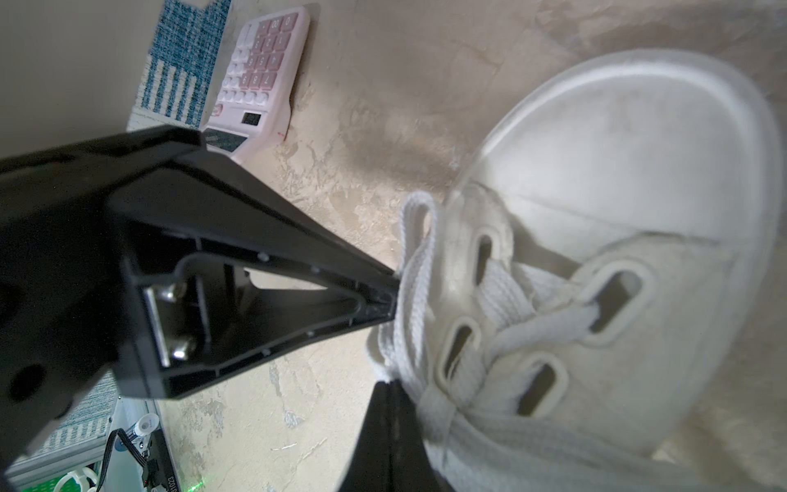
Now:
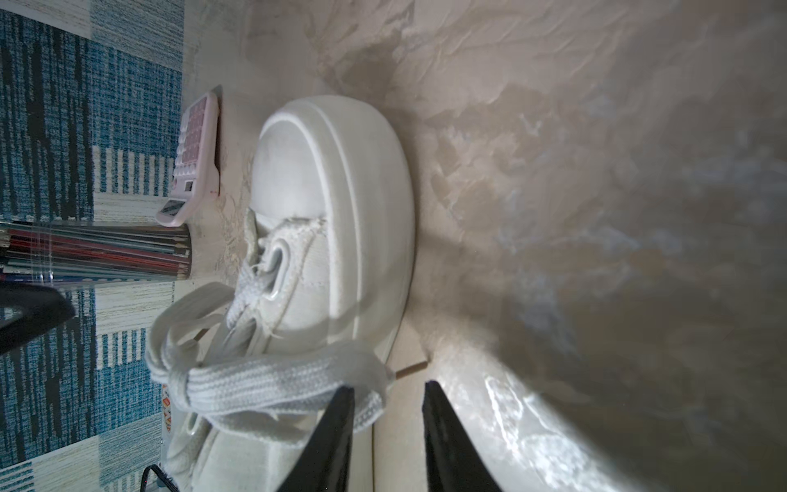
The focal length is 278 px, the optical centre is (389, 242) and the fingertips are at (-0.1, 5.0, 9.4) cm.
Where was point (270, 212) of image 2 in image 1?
[598, 212]
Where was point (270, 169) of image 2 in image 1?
[620, 149]
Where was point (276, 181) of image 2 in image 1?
[636, 170]
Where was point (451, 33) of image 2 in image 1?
out of view
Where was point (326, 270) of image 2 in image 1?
[707, 323]
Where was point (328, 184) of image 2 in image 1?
[764, 197]
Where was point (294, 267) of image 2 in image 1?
[663, 306]
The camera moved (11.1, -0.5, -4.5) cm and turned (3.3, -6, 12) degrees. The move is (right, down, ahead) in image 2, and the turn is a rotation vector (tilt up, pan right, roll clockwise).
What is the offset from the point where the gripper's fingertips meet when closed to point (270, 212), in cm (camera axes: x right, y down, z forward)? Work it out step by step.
Same point in image 1: (598, 212)
Lens distortion: small
Corrected for the turn = (598, 212) rotated by (-3.3, 6, -12) degrees = (635, 177)
Shift in x = 635 - 270 = 365 px
Pixels from centre = 635 - 389 = 246 px
Depth = (focal length * move right - pixels from centre * move ahead) / shift = (278 * 11.1 - 246 * (-4.5)) / 365 = (3085.8 - (-1107)) / 365 = 4192.8 / 365 = 11.5 cm
Right of the camera = (x - centre x) * depth / focal length = (270 - 389) * 11.5 / 278 = -4.9 cm
Down from the camera = (y - centre y) * depth / focal length = (212 - 242) * 11.5 / 278 = -1.2 cm
Offset = (right, down, depth) - fingertips = (-4.9, -1.2, 11.5) - (-0.1, 5.0, 9.4) = (-4.8, -6.2, 2.1) cm
Would the fingertips close on that exact spot? no
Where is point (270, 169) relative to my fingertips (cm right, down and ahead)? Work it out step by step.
Same point in image 1: (620, 149)
Lens distortion: small
Corrected for the turn = (620, 149) rotated by (-3.3, 6, -12) degrees = (642, 107)
Shift in x = 642 - 270 = 372 px
Pixels from centre = 642 - 389 = 253 px
Depth = (focal length * move right - pixels from centre * move ahead) / shift = (278 * 11.1 - 253 * (-4.5)) / 372 = (3085.8 - (-1138.5)) / 372 = 4224.3 / 372 = 11.4 cm
Right of the camera ≈ -4.9 cm
Down from the camera ≈ -2.8 cm
Offset = (right, down, depth) - fingertips = (-4.9, -2.8, 11.4) - (-0.1, 5.0, 9.4) = (-4.8, -7.8, 2.0) cm
Would the fingertips close on that exact spot? no
